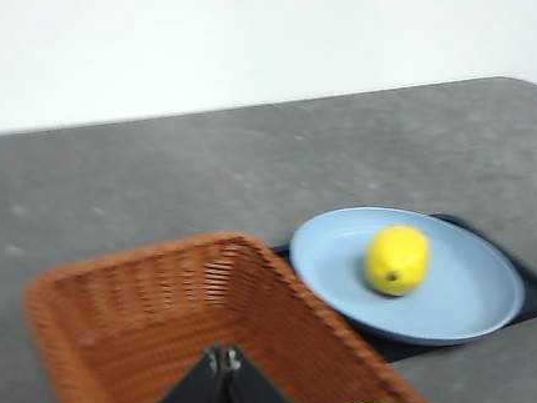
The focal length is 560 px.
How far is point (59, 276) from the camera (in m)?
0.422
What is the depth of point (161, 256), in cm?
45.8
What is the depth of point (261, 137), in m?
0.807
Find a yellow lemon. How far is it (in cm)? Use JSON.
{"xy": [399, 261], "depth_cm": 48.6}
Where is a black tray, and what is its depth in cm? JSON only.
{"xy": [532, 293], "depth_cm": 54.0}
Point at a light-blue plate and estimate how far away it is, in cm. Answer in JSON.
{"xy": [465, 298], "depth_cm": 51.8}
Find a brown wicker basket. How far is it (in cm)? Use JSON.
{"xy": [141, 311], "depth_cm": 45.9}
